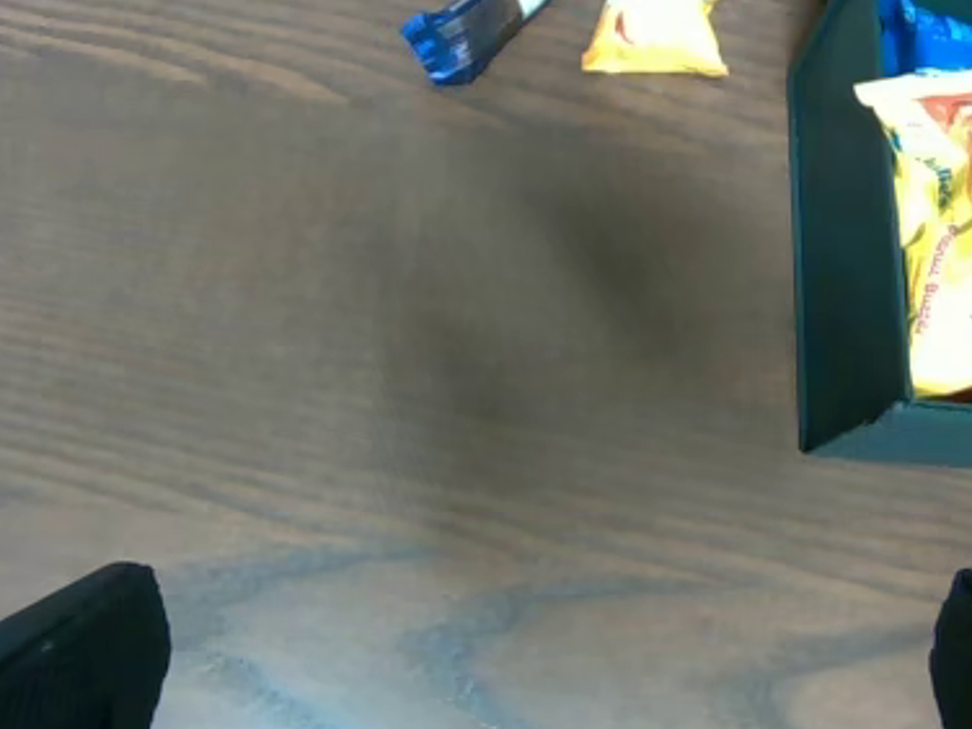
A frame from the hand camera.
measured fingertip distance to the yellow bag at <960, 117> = 26.8cm
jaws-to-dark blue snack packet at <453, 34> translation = 3.8cm to the left; 2.3cm up; 30.0cm forward
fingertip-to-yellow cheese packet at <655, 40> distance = 31.4cm
